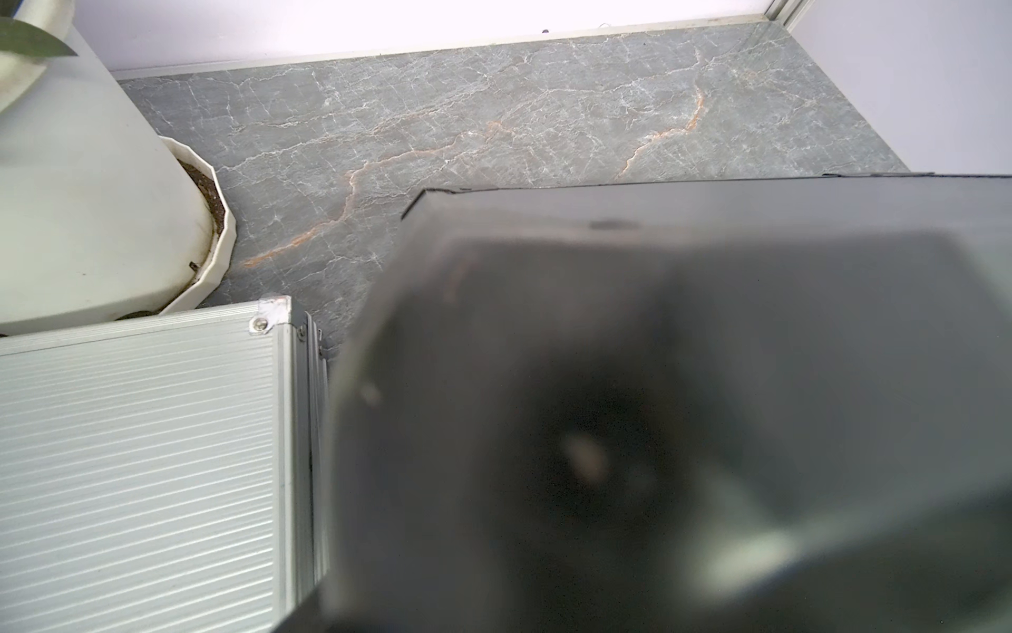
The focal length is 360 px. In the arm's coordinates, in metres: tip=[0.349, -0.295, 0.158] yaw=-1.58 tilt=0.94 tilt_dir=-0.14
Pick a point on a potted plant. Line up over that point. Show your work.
Potted plant: at (117, 229)
Spot straight below the gripper: (470, 505)
Gap right in the picture ≈ -0.193 m
Gap up in the picture ≈ 0.120 m
Picture right, in the arm's axes = (cos(yaw), sin(yaw)) = (cos(-1.58), sin(-1.58)) = (-0.009, -1.000)
Picture up, in the arm's axes = (-sin(yaw), cos(yaw)) = (1.000, -0.009)
Move = gap right × picture right + gap up × picture up = -0.193 × (-0.009, -1.000) + 0.120 × (1.000, -0.009) = (0.122, 0.192) m
Target = tip + move = (0.349, -0.295) + (0.122, 0.192) = (0.471, -0.103) m
Distance to move = √(0.122² + 0.192²) = 0.227 m
Already lined up (within 0.02 m)? 0.227 ≥ 0.02, so no
